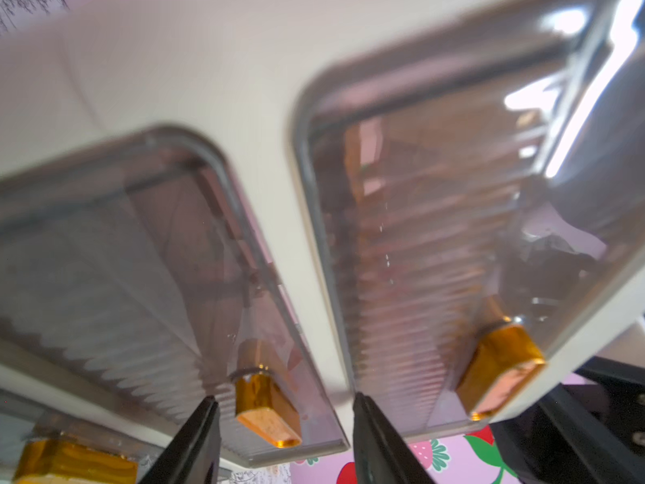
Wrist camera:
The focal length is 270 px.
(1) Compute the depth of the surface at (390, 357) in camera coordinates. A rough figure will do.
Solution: 0.11 meters
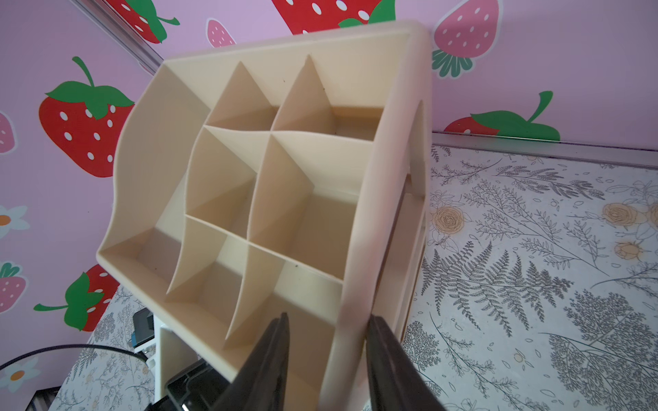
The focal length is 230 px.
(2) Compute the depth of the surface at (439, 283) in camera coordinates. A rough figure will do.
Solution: 0.31 meters
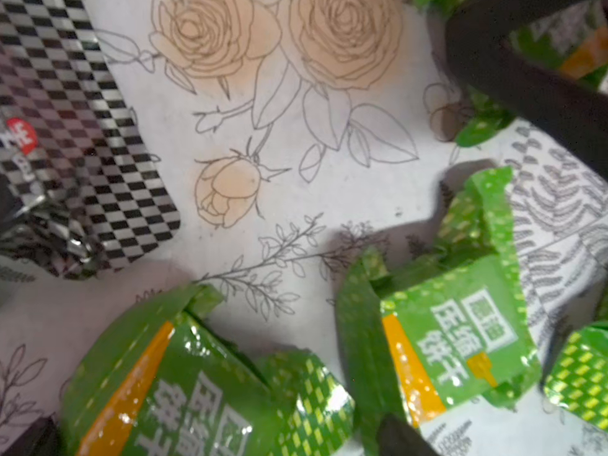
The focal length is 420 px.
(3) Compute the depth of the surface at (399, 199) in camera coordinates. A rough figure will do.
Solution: 0.12 meters
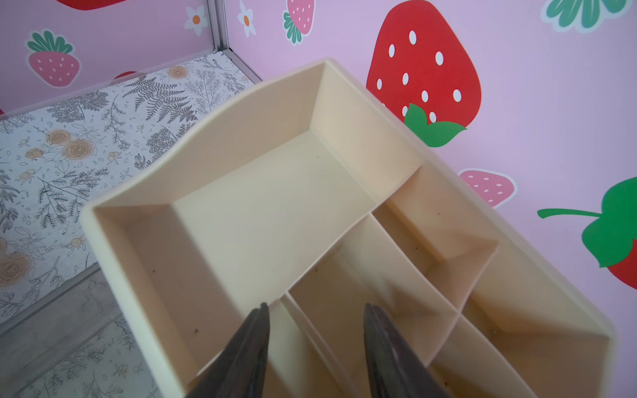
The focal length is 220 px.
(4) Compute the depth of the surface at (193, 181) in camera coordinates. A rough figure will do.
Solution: 0.14 meters
